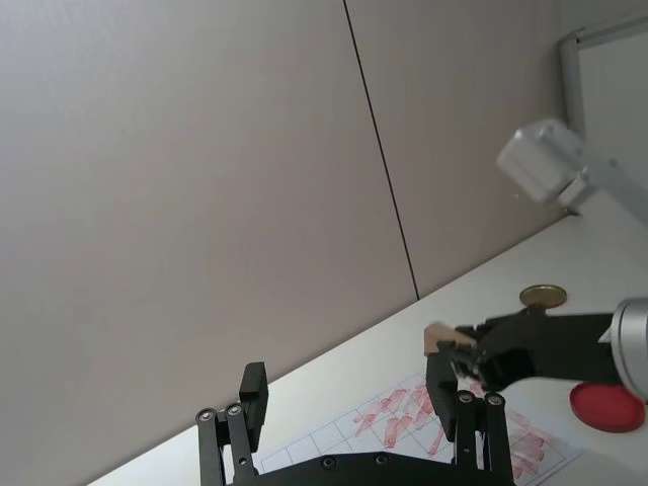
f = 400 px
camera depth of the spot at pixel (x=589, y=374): 9.2 inches
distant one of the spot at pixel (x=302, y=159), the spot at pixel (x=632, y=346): the spot at pixel (x=302, y=159)
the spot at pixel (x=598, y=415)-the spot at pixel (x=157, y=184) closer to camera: the spot at pixel (x=598, y=415)
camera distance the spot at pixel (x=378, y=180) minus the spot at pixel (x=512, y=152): 16.9 inches
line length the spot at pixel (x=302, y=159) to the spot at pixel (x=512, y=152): 15.7 inches
